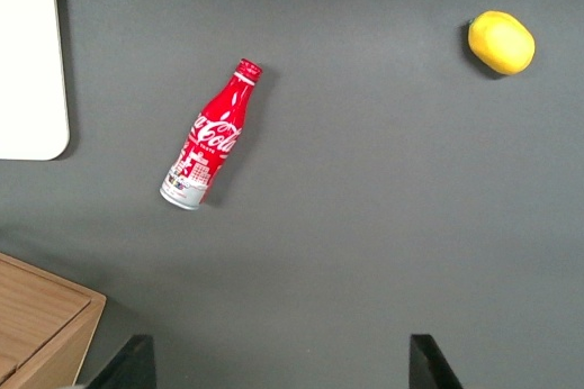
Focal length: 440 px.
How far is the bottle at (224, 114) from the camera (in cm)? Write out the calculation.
True size: about 18.6 cm
Opposite edges: (175, 204), (253, 63)
Size in pixels = sqrt((253 - 175)^2 + (204 - 63)^2) = 161 px
Depth = focal length * true size / size in pixels = 440 * 18.6 / 161 = 50.8 cm
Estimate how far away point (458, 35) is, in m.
0.514
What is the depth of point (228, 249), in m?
0.573
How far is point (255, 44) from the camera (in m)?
0.516
